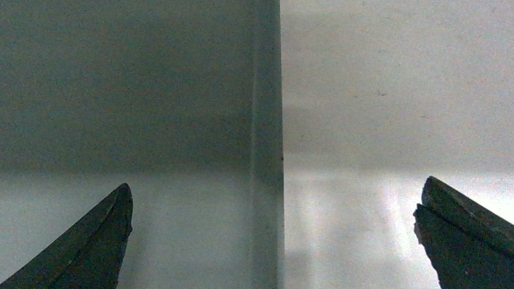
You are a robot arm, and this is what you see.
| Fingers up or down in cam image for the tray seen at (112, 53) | up |
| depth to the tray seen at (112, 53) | 15.1 centimeters |
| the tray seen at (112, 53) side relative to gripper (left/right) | left |
